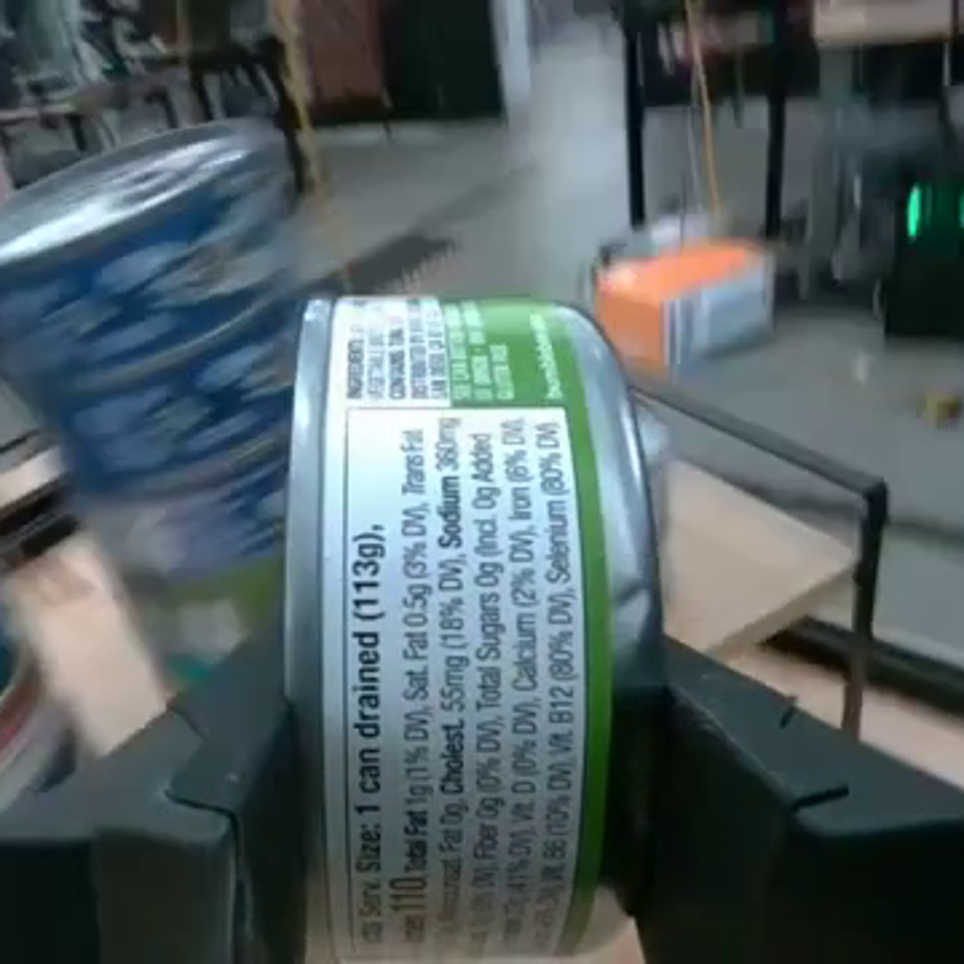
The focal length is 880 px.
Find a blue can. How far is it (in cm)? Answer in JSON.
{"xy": [124, 271], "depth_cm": 19.3}
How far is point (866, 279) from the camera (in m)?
2.59
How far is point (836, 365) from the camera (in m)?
2.47
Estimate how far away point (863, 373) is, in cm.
239.9
